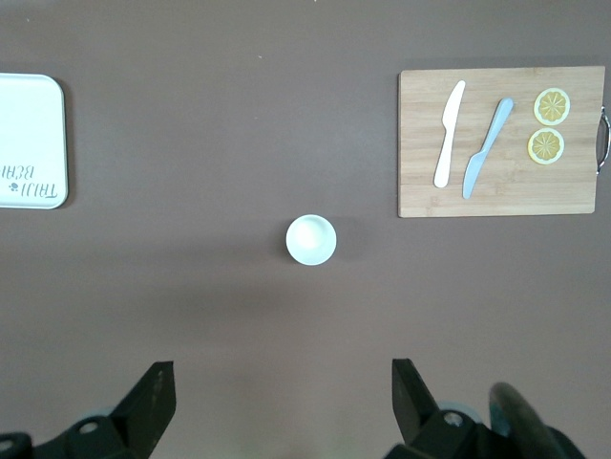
Relative to the camera, pixel (236, 260) sits at a depth of 643 mm.
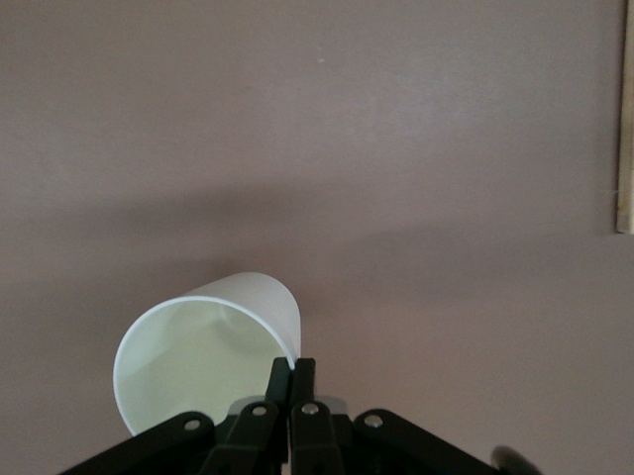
Relative to the camera, pixel (569, 137) sits at a depth of 310 mm.
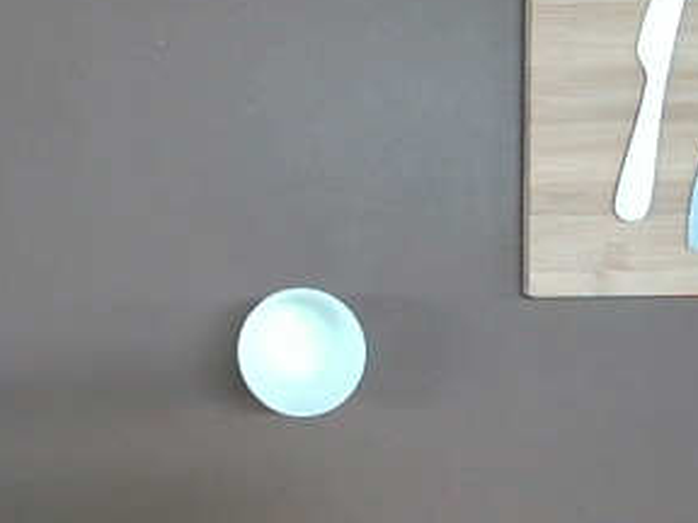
Relative to the camera, pixel (127, 81) sits at a depth of 621 mm.
